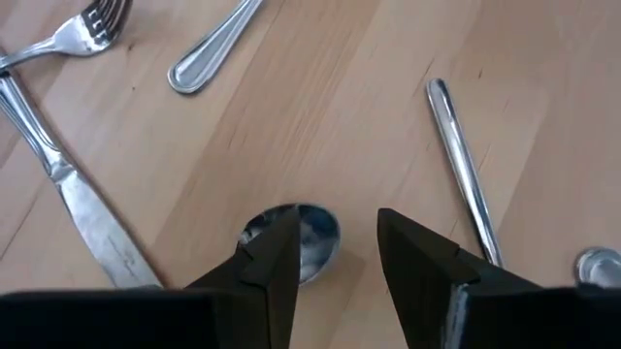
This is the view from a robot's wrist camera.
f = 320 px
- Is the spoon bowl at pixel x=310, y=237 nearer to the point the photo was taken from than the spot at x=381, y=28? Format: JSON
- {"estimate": true}
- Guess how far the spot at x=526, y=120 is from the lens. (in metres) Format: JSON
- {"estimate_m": 0.144}
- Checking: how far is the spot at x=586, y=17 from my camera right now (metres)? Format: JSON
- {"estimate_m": 0.149}
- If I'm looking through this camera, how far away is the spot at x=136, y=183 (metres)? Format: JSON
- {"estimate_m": 0.154}
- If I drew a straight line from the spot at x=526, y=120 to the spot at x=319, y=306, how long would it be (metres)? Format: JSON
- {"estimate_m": 0.127}
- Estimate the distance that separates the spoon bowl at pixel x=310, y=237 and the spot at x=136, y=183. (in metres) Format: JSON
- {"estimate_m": 0.090}
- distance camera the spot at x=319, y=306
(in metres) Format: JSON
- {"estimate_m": 0.139}
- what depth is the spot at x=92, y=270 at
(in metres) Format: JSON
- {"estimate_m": 0.149}
